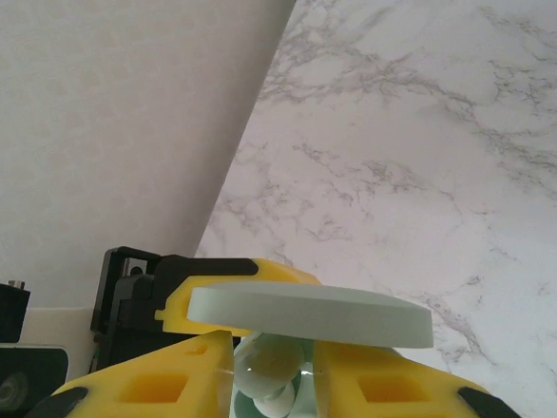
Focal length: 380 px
### Could you work out the distance between the spot at pixel column 268, row 229 and the spot at pixel column 53, row 88? [inches] Round it.
Straight line: 15 inches.

### For this image, determine the depth of the spot at pixel column 353, row 235. [inches] Round it.
Roughly 19 inches from the viewpoint.

### Tell me how far it is between the spot at pixel column 120, row 49 and the spot at pixel column 504, row 198. [inches] Round it.
Best guess: 23 inches.

### Between the spot at pixel column 504, row 198 and the spot at pixel column 120, row 49, which is further from where the shot was taken?
Farther: the spot at pixel column 120, row 49

### Checking: how far is the spot at pixel column 483, row 185 from my camera right now? [inches] Round it.
The camera is 16 inches from the spot at pixel column 483, row 185.

### Out of the spot at pixel column 268, row 229 and the spot at pixel column 462, row 267, which one is the farther away?
The spot at pixel column 268, row 229 sits farther back.

